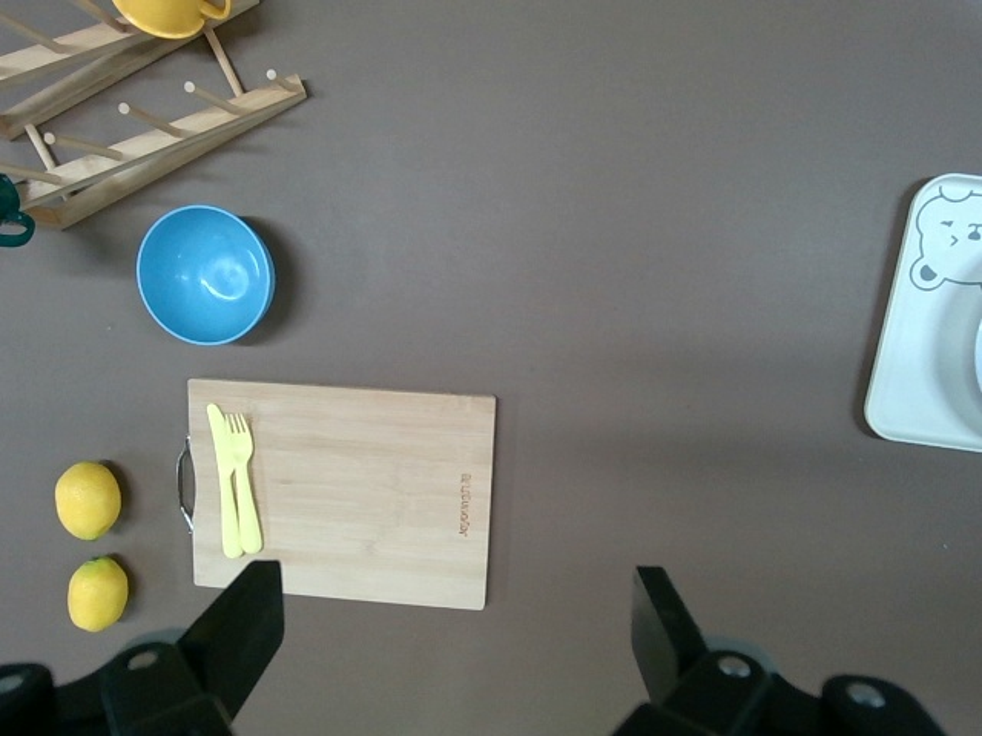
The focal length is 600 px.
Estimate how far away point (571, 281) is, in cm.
61.0
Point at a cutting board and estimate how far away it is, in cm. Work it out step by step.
Position in the image: (373, 479)
Edges: (195, 485), (489, 503)
Span in pixels = √((489 − 195)² + (503 − 485)²) = 295 px
True span ≈ 32.5 cm
Distance from the camera = focal length × true span / span in pixels = 600 × 32.5 / 295 = 66.1 cm
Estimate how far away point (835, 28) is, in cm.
56.2
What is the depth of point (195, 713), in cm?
8.6
